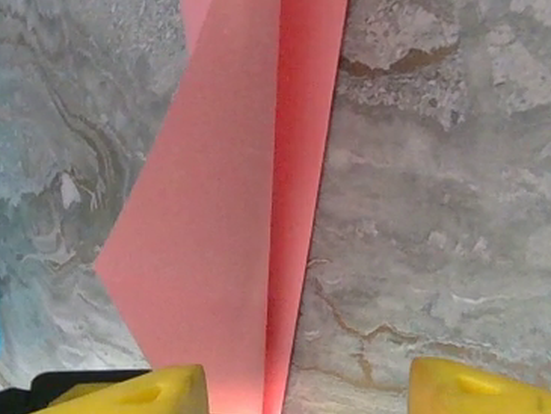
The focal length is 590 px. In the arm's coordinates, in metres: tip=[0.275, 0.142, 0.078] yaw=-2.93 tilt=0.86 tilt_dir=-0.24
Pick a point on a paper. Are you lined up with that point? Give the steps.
Paper: pixel (201, 265)
Going straight down, the gripper lands at: (503, 297)
Offset right in the picture: about -0.099 m
Offset up in the picture: about -0.007 m (measured in the arm's xy plane; from this camera angle, the point appears above the landing spot)
Picture right, in the arm's axes = (cos(yaw), sin(yaw)) = (cos(-2.93), sin(-2.93)) = (-0.978, -0.210)
Picture up, in the arm's axes = (-sin(yaw), cos(yaw)) = (0.210, -0.978)
Move = offset right * picture right + offset up * picture up = -0.099 * (-0.978, -0.210) + (-0.007) * (0.210, -0.978) = (0.095, 0.028) m
Goal = tip + move = (0.275, 0.142) + (0.095, 0.028) = (0.370, 0.170) m
Length of the move = sqrt(0.095^2 + 0.028^2) = 0.099 m
Lined up (within 0.02 m)? 0.099 >= 0.02, so no
